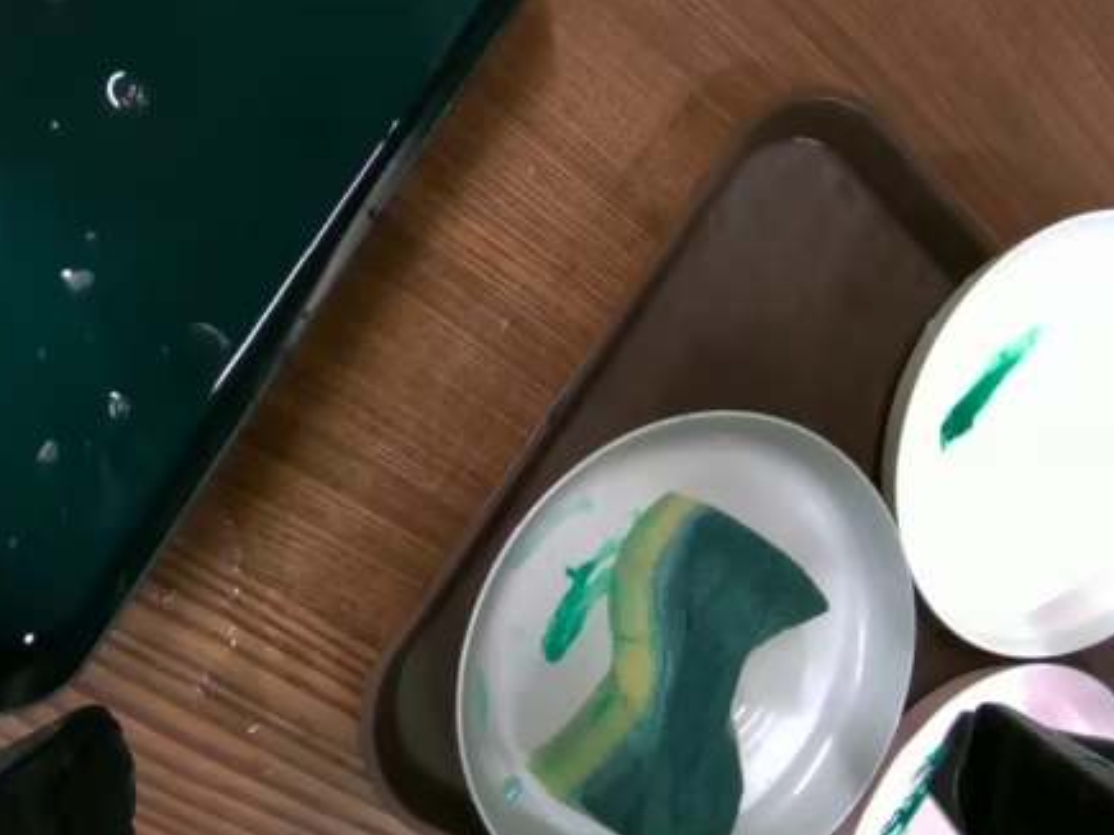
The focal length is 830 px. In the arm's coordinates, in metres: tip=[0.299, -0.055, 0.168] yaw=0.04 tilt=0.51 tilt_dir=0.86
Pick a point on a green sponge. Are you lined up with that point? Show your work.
Green sponge: at (713, 592)
Going straight down, the gripper lands at: (339, 515)
Offset right in the picture ≈ 0.132 m
Offset up in the picture ≈ -0.034 m
Picture right, in the arm's axes = (cos(yaw), sin(yaw)) = (cos(0.04), sin(0.04)) = (0.999, 0.040)
Picture up, in the arm's axes = (-sin(yaw), cos(yaw)) = (-0.040, 0.999)
Move = offset right × picture right + offset up × picture up = 0.132 × (0.999, 0.040) + (-0.034) × (-0.040, 0.999) = (0.133, -0.029) m
Goal = tip + move = (0.299, -0.055) + (0.133, -0.029) = (0.432, -0.084) m
Distance to move = √(0.133² + (-0.029)²) = 0.136 m
Lined up (within 0.02 m)? 0.136 ≥ 0.02, so no
